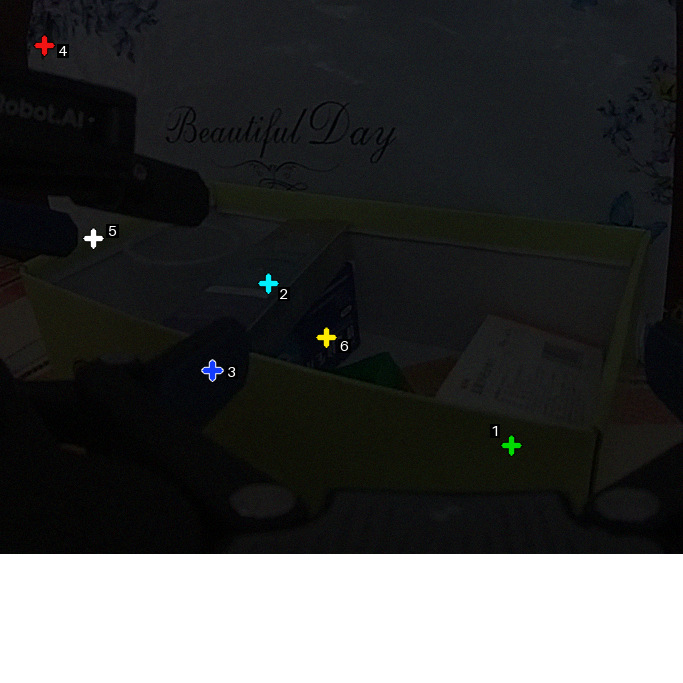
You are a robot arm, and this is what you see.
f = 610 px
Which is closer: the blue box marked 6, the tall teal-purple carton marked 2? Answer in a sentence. Of the blue box marked 6 and the tall teal-purple carton marked 2, the lower depth value goes to the tall teal-purple carton.
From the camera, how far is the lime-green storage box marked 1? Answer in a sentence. Looking through the camera, the lime-green storage box marked 1 is about 17.2 centimeters away.
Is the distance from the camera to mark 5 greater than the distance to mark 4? No.
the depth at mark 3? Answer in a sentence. The camera is separated from mark 3 by 11.7 centimeters.
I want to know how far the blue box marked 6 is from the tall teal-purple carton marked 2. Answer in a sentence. The distance separating the blue box marked 6 and the tall teal-purple carton marked 2 is roughly 6.4 centimeters.
